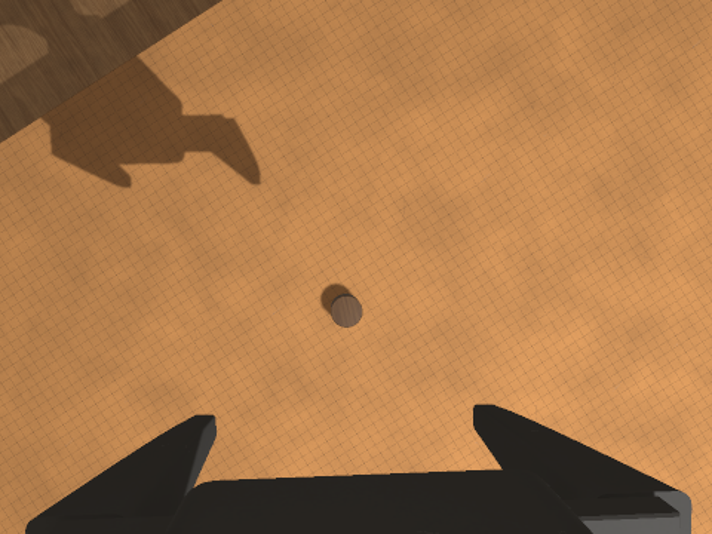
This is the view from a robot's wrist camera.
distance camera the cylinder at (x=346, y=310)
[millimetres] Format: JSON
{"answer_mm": 384}
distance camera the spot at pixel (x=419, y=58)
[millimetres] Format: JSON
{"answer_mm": 408}
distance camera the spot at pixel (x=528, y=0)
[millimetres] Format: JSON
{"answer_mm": 414}
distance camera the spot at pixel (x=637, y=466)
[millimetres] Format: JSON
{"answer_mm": 427}
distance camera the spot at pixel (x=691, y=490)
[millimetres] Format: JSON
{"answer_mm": 430}
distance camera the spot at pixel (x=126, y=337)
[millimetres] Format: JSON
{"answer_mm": 394}
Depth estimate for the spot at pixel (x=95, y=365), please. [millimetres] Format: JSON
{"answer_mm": 393}
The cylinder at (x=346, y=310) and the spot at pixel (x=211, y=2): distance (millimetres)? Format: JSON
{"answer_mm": 1229}
